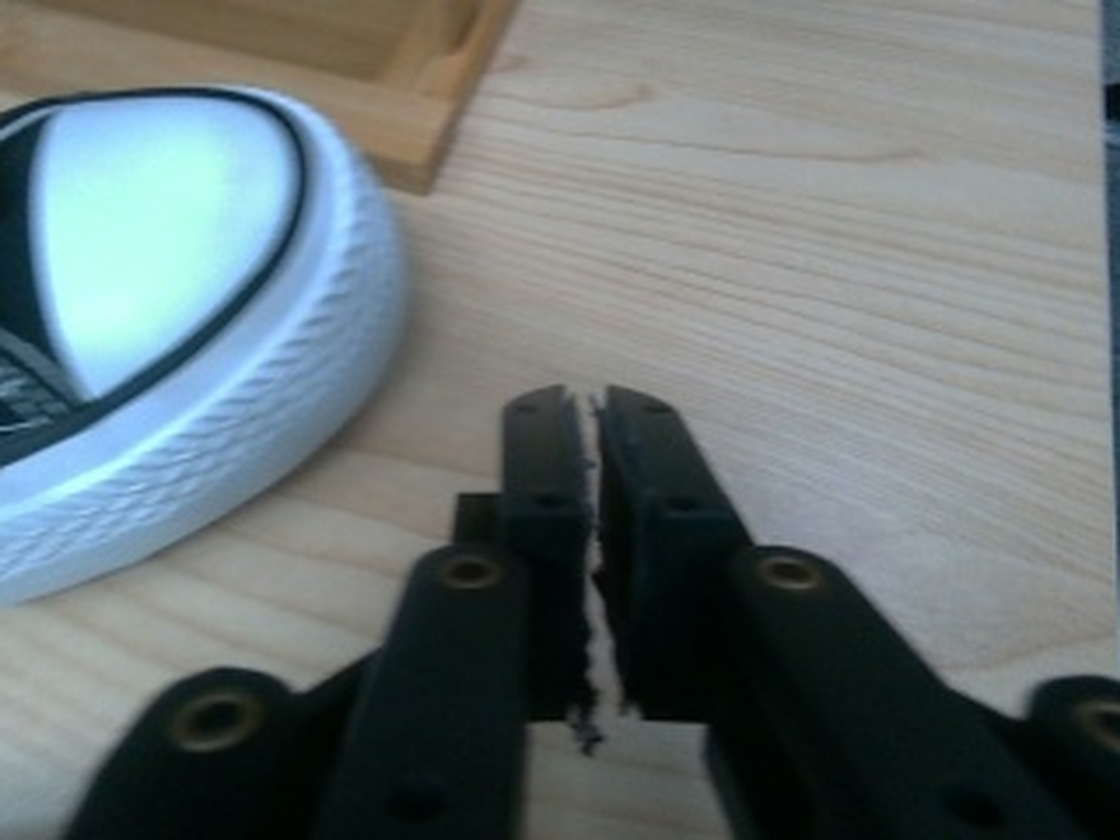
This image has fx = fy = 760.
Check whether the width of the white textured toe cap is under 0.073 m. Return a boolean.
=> true
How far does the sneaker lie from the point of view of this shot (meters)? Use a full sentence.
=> The estimated depth of the sneaker from the camera is 0.107 m.
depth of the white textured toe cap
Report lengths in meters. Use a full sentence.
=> Seen from the camera, the white textured toe cap lies at a depth of 0.113 m.
